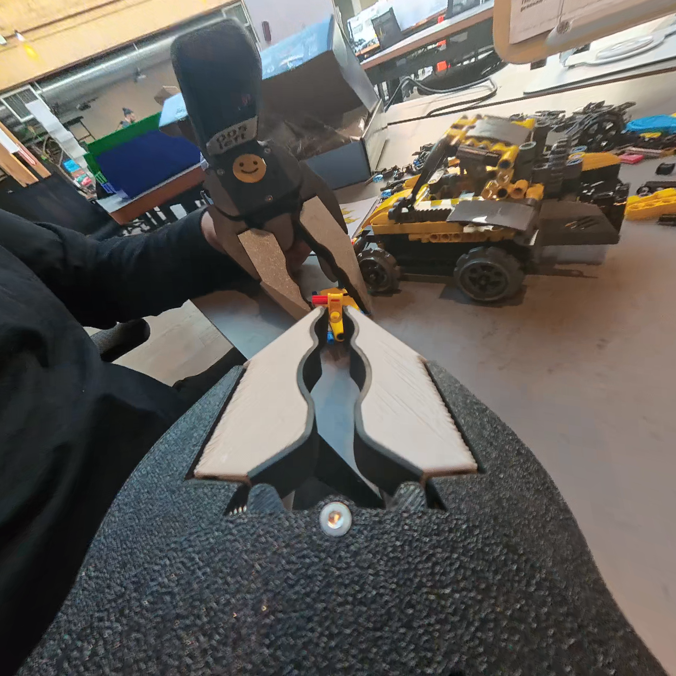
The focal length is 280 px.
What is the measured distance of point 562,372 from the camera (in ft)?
0.481

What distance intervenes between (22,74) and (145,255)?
7.650m

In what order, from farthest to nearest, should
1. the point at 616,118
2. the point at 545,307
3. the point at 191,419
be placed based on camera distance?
the point at 616,118 → the point at 545,307 → the point at 191,419

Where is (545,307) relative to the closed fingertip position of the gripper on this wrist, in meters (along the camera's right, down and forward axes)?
(0.130, -0.005, 0.024)

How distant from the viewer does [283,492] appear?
7.1 cm

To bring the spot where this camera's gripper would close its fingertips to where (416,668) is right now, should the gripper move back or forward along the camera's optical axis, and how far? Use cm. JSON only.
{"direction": "back", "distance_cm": 11.6}

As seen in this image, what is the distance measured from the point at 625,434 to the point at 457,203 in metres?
0.143

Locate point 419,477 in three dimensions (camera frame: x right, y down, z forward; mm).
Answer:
(18, 31, 63)

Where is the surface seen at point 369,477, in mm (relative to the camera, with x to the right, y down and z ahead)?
(8, 37, 76)

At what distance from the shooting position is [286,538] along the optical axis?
49mm

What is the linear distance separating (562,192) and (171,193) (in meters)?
0.830

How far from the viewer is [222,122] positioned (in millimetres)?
181

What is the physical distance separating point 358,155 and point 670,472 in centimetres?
46.1

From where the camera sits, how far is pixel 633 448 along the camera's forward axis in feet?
0.381

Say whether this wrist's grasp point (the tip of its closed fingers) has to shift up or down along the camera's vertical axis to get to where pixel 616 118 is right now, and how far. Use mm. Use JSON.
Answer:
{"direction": "up", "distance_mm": 181}

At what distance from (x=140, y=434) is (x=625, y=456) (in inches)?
11.20

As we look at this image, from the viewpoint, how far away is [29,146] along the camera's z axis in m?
4.503

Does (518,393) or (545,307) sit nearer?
(518,393)

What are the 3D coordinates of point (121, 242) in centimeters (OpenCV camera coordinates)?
(-27.3, -12.1, 35.9)

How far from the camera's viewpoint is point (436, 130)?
0.500 metres

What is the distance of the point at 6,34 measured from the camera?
433.9cm

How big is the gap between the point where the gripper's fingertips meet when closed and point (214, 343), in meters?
1.554

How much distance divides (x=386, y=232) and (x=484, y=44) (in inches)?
82.33

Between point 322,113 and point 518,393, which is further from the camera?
point 322,113

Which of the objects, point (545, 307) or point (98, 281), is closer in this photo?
point (545, 307)

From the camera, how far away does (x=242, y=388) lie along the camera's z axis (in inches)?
3.37

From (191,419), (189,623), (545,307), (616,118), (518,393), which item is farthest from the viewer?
(616,118)
